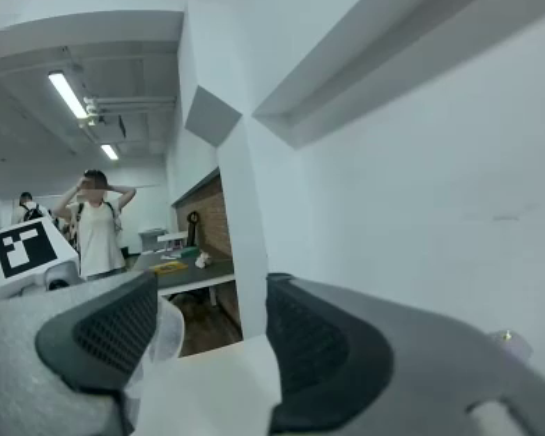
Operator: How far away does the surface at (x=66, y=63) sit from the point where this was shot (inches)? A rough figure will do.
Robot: 47 in.
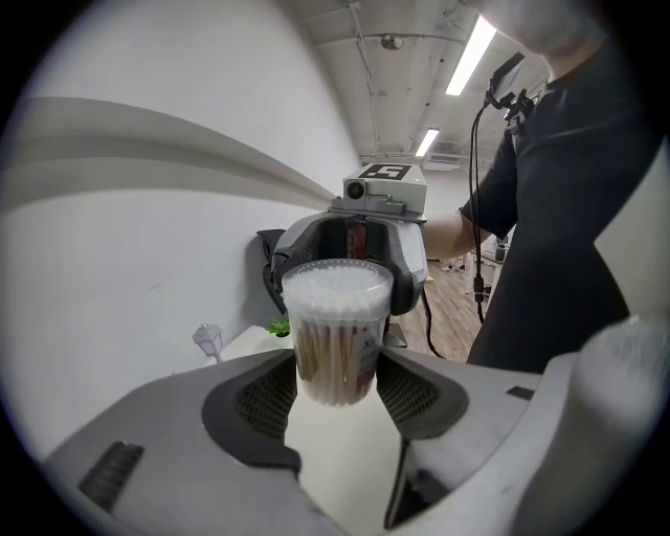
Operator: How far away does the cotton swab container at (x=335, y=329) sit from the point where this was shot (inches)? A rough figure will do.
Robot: 3 in.
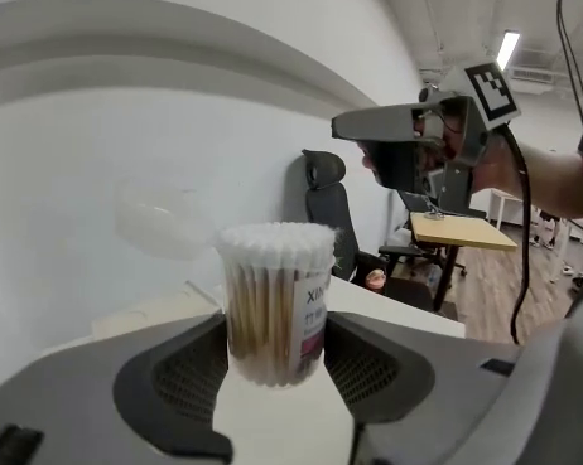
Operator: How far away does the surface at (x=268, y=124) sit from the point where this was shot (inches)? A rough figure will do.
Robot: 25 in.
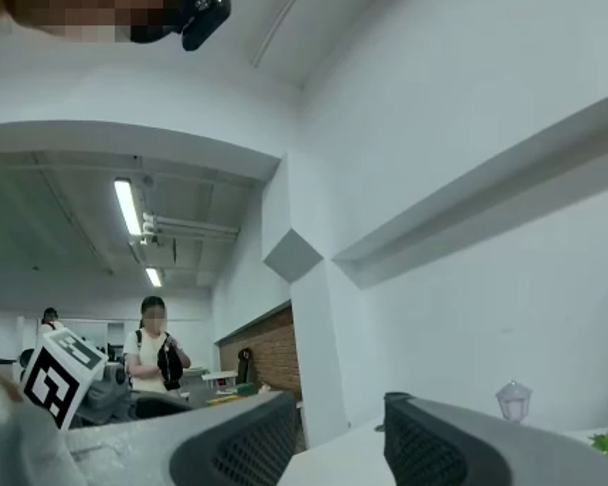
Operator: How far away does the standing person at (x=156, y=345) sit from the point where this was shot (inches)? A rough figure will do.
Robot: 51 in.
